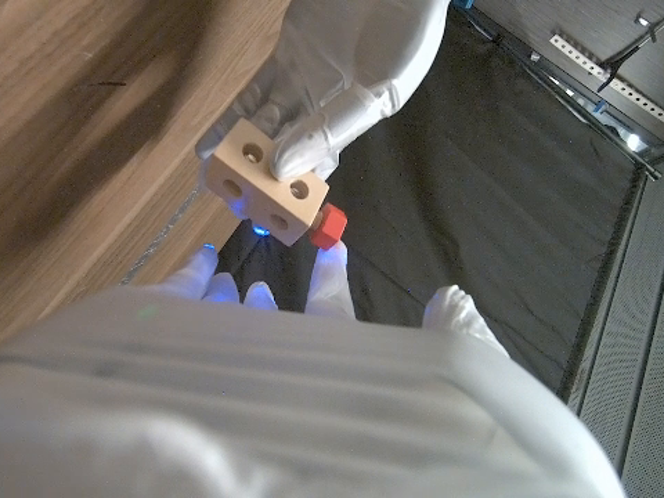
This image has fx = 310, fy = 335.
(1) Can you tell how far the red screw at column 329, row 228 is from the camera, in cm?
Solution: 18.4 cm
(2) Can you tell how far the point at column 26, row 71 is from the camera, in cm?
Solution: 13.8 cm
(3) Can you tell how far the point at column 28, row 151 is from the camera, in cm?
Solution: 15.7 cm
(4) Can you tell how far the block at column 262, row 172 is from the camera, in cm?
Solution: 16.8 cm
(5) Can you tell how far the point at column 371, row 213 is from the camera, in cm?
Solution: 74.9 cm
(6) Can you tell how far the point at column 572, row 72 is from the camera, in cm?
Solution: 189.8 cm
